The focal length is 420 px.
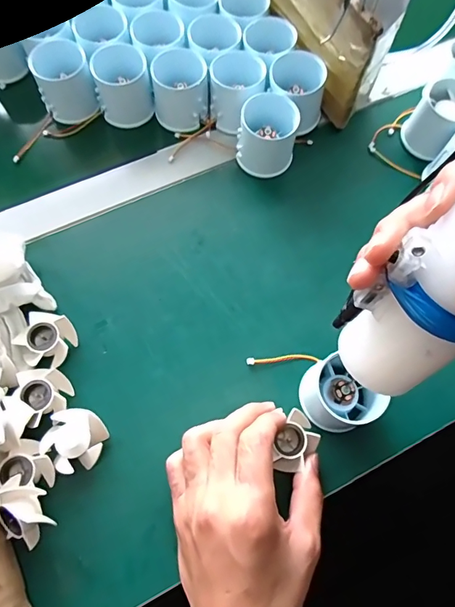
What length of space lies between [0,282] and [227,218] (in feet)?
0.646

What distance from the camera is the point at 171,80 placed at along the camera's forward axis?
41.1cm

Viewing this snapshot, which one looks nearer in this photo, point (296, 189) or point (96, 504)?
point (96, 504)

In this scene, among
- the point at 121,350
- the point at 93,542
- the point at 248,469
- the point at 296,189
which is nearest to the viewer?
the point at 248,469

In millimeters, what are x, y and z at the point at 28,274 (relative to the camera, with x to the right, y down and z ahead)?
(-170, -24, 360)

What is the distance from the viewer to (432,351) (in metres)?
0.210

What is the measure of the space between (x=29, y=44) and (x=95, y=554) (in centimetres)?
45.9

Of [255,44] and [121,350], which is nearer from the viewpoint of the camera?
[121,350]

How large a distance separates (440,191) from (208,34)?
0.341m

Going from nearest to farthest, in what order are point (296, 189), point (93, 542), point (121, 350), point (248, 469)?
point (248, 469), point (93, 542), point (121, 350), point (296, 189)

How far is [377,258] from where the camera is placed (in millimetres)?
197

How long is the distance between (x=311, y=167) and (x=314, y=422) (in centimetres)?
24.3

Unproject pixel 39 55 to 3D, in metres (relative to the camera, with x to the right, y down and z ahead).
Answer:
(-0.175, -0.231, 0.394)

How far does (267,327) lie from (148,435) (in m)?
0.128

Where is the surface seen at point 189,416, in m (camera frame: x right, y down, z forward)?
(-0.029, 0.088, 0.329)

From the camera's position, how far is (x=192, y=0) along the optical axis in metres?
0.428

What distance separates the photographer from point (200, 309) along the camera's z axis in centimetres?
36.0

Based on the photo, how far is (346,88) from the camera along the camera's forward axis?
389 mm

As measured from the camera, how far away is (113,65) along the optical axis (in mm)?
404

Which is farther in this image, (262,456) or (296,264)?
(296,264)

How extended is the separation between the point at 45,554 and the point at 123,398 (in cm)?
11.5

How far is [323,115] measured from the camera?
1.404ft

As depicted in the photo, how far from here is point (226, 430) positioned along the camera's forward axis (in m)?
0.287
